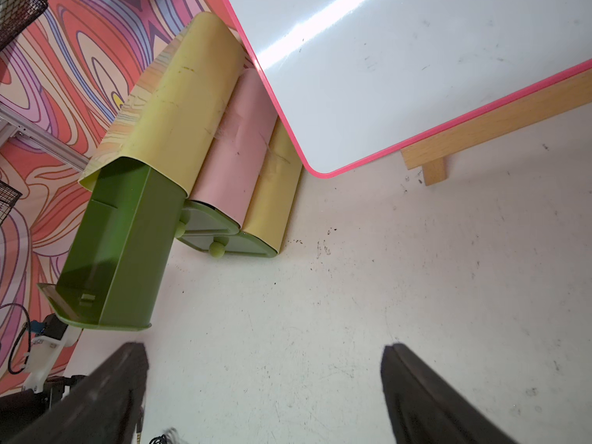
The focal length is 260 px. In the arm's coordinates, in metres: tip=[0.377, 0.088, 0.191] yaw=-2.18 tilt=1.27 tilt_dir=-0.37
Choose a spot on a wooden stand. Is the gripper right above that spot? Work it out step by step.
Wooden stand: pixel (495, 121)
Spot straight below the gripper: (407, 413)
Offset right in the picture: about 0.142 m
Offset up in the picture: about 0.171 m
Picture right, in the arm's axes = (cos(yaw), sin(yaw)) = (cos(-2.18), sin(-2.18)) = (-0.572, -0.820)
Picture up, in the arm's axes = (-sin(yaw), cos(yaw)) = (0.820, -0.572)
Move = offset right * picture right + offset up * picture up = 0.142 * (-0.572, -0.820) + 0.171 * (0.820, -0.572) = (0.059, -0.214) m
New position = tip + move = (0.377, 0.088) + (0.059, -0.214) = (0.436, -0.126) m
Length of the move = sqrt(0.059^2 + (-0.214)^2) = 0.222 m
Lined up (within 0.02 m)? 0.222 >= 0.02, so no
